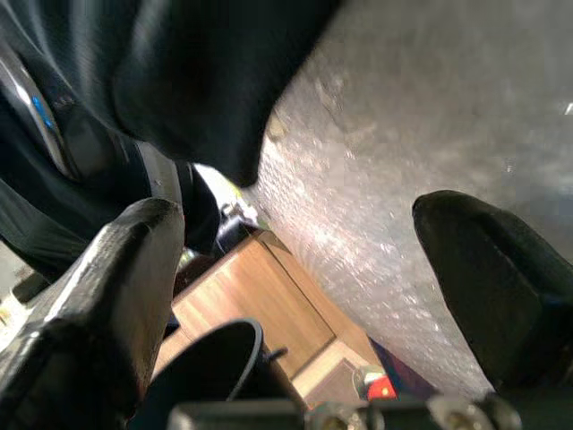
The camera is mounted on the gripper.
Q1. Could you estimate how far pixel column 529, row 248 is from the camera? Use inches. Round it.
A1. Roughly 3 inches from the viewpoint.

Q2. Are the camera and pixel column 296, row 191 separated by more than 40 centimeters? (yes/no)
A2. No

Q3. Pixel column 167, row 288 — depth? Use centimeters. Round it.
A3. Close to 9 centimeters.

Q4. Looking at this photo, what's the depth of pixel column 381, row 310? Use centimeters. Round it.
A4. 22 centimeters, roughly.

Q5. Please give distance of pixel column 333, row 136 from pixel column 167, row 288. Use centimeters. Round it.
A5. Approximately 8 centimeters.

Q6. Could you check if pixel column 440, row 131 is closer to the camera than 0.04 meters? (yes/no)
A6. No

